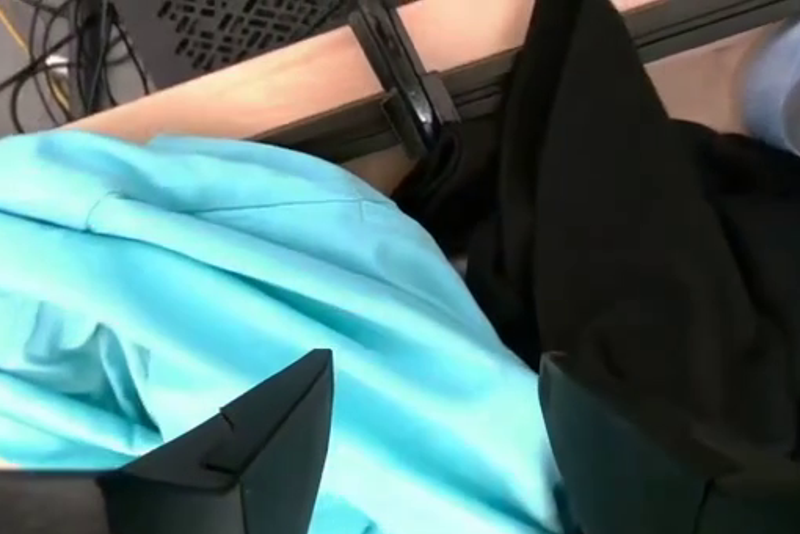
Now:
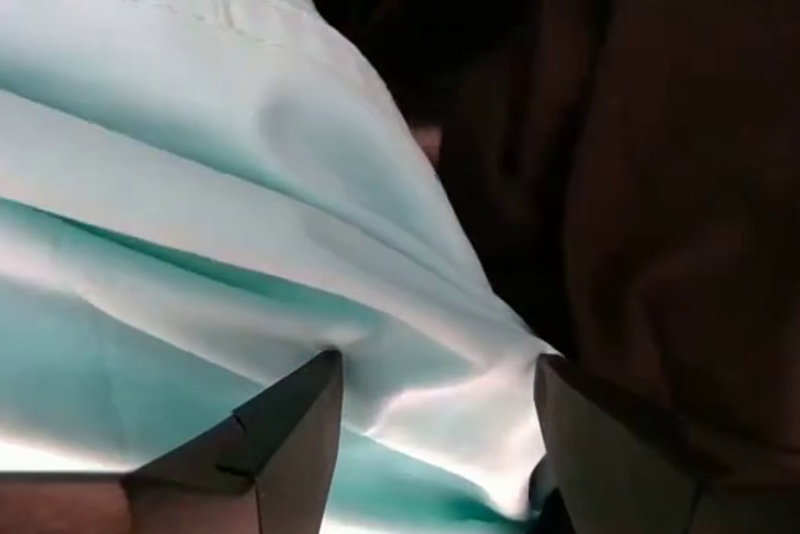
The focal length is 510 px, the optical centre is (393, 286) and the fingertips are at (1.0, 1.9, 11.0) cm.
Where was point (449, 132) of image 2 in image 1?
[470, 260]
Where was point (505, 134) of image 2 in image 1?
[496, 255]
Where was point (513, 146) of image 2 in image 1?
[500, 259]
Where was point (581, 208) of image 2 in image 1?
[542, 292]
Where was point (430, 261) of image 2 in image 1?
[460, 319]
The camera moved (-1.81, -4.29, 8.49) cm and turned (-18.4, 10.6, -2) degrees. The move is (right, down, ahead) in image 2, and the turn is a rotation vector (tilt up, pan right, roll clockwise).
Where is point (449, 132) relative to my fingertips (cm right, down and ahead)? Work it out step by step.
In image 1: (470, 260)
Lens distortion: small
Corrected for the turn = (470, 260) rotated by (18.4, -10.6, 2) degrees = (380, 89)
Parallax in x = 380 - 449 = -69 px
Pixels from centre = 380 - 393 = -13 px
Depth = (focal length × move right - pixels from centre × move ahead) / parallax = (510 × (-1.81) - (-13) × 8.49) / (-69) = (-923.1 - (-110.37)) / (-69) = -812.73 / (-69) = 11.8 cm
Right of the camera = (x - centre x) × depth / focal length = (449 - 393) × 11.8 / 510 = 1.3 cm
Down from the camera = (y - centre y) × depth / focal length = (132 - 286) × 11.8 / 510 = -3.6 cm
From the fingertips = (right, down, depth) - fingertips = (1.3, -3.6, 11.8) - (1.0, 1.9, 11.0) = (0.3, -5.5, 0.8) cm
If I closed now, would that point be between the fingertips? no
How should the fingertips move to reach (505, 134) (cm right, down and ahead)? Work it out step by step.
In image 1: (496, 255)
Lens distortion: small
Corrected for the turn = (496, 255) rotated by (18.4, -10.6, 2) degrees = (408, 86)
Parallax in x = 408 - 505 = -97 px
Pixels from centre = 408 - 393 = 15 px
Depth = (focal length × move right - pixels from centre × move ahead) / parallax = (510 × (-1.81) - 15 × 8.49) / (-97) = (-923.1 - 127.35) / (-97) = -1050.45 / (-97) = 10.8 cm
Right of the camera = (x - centre x) × depth / focal length = (505 - 393) × 10.8 / 510 = 2.4 cm
Down from the camera = (y - centre y) × depth / focal length = (134 - 286) × 10.8 / 510 = -3.2 cm
From the fingertips = (right, down, depth) - fingertips = (2.4, -3.2, 10.8) - (1.0, 1.9, 11.0) = (1.4, -5.1, -0.2) cm
If I closed now, would that point be between the fingertips? no
